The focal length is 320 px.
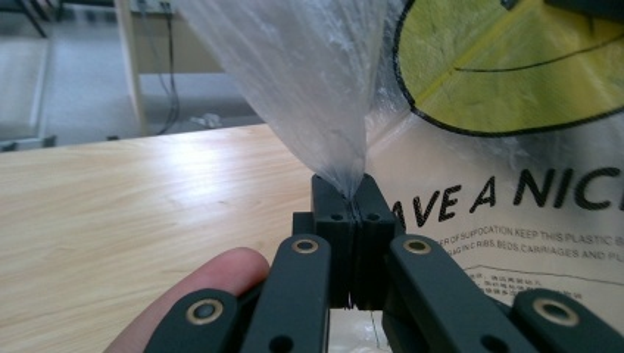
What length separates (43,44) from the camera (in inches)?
88.00

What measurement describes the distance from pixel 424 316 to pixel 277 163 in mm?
414

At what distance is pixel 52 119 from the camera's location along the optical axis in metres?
1.536

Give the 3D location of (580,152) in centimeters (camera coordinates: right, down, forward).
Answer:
(7.8, -0.7, 9.2)

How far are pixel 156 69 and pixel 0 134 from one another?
718mm

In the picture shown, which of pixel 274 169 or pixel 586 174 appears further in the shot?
pixel 274 169

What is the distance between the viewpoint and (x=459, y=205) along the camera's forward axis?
12.7 cm

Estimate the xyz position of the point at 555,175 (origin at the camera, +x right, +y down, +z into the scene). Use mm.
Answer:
(76, 0, 99)

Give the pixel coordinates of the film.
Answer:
(317,81)

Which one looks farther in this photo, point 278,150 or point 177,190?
point 278,150

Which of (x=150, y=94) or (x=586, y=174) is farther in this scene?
(x=150, y=94)

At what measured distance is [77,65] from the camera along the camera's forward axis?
2.071 m

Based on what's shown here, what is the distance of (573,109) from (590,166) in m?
0.018

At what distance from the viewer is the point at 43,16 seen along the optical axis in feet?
8.795

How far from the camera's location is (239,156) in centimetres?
45.9

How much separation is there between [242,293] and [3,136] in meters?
1.866

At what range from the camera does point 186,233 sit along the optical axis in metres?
0.331

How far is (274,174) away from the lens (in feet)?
1.448
